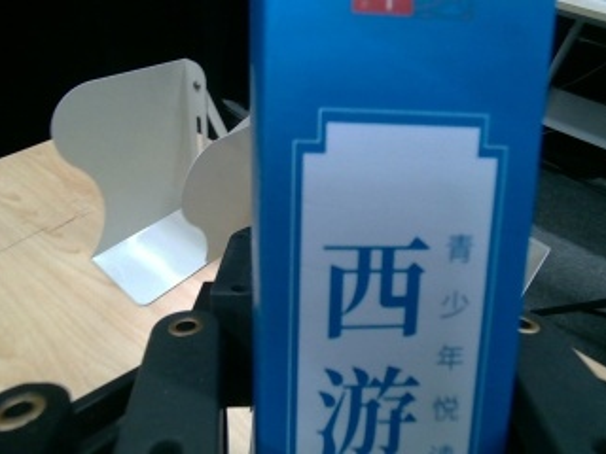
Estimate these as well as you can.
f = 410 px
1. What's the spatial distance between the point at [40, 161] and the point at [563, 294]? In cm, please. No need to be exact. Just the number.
150
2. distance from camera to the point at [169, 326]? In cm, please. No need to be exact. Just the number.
8
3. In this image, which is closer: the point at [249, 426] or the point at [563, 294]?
point at [249, 426]
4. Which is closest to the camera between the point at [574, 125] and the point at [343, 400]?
point at [343, 400]
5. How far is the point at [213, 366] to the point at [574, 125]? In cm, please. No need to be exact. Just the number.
194
